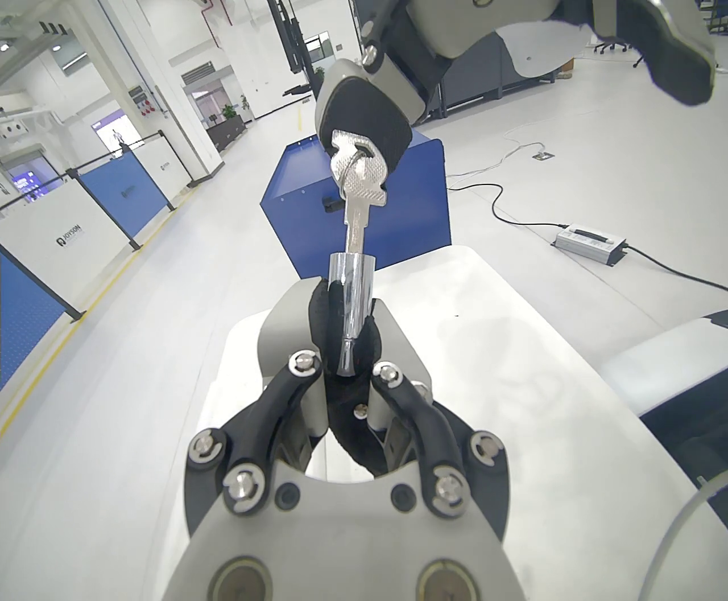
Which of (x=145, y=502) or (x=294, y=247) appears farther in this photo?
(x=145, y=502)

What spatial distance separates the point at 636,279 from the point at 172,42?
7706 mm

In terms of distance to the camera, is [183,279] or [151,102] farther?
[151,102]

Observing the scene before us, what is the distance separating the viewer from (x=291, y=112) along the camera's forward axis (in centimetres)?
642.9

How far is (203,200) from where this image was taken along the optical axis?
4.434 m

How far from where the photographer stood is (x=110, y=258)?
3268 millimetres

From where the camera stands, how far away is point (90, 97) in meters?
4.093

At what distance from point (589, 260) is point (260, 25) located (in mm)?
7184

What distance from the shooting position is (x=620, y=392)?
535 millimetres

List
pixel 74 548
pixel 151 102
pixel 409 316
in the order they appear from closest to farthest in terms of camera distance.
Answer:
pixel 409 316, pixel 74 548, pixel 151 102

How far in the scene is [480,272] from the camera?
53.3 centimetres

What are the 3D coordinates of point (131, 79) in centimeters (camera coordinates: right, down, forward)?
(-347.4, -362.2, 396.6)

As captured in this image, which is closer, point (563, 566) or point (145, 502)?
point (563, 566)

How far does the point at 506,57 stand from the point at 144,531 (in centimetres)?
524.0

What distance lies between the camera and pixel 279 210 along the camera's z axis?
606mm

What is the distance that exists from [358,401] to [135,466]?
161.2 centimetres

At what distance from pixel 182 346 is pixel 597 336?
2128mm

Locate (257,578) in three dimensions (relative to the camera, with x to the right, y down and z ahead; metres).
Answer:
(-0.017, 0.051, 0.047)

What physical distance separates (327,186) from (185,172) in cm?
632.7

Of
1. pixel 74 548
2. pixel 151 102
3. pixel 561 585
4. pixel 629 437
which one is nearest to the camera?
pixel 561 585

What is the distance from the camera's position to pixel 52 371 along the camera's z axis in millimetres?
2076

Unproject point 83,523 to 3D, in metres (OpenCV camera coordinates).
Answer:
(-1.148, 0.942, 1.041)

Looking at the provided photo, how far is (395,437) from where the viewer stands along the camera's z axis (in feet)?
0.272
